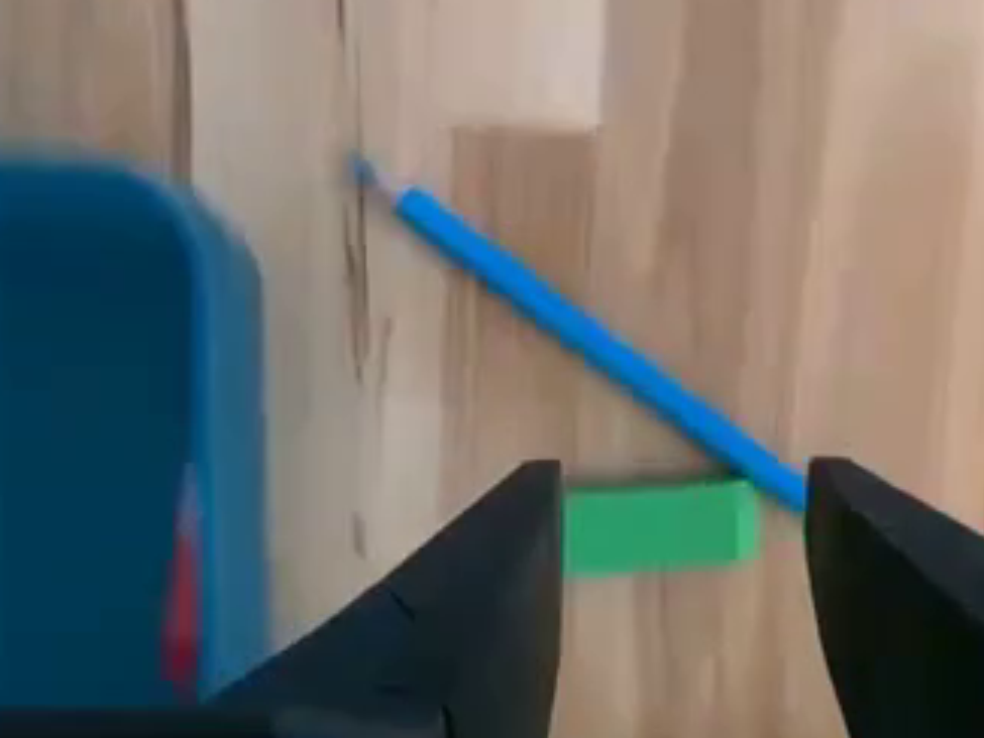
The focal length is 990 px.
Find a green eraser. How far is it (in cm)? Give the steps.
Position in the image: (661, 524)
Opposite edges: (659, 481), (665, 568)
Size in pixels = √((665 − 659)² + (568 − 481)²) = 87 px
True size ≈ 2.1 cm
Distance = focal length × true size / size in pixels = 990 × 2.1 / 87 = 23.9 cm
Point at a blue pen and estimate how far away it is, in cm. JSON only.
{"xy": [585, 346], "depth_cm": 22.5}
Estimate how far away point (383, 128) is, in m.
0.217
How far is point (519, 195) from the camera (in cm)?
22.2
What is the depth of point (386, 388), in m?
0.225
